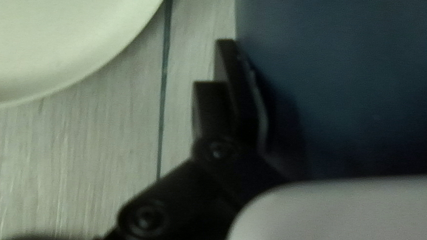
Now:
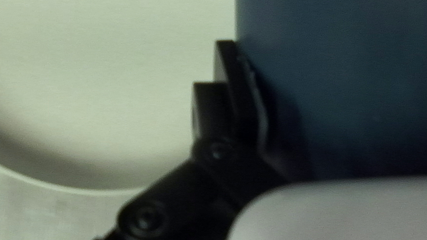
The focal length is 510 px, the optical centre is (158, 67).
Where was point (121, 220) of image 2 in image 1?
on the gripper
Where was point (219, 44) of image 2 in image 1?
on the gripper
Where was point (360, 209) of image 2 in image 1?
on the gripper
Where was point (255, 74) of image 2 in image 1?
on the gripper
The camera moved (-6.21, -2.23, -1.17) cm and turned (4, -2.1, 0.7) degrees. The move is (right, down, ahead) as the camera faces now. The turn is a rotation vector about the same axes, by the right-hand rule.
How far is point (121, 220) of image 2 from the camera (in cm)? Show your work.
Match in image 1: it moves with the camera, so can't triangulate
Estimated depth: about 10.0 cm
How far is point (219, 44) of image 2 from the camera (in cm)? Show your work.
Match in image 1: it moves with the camera, so can't triangulate
Estimated depth: about 14.4 cm
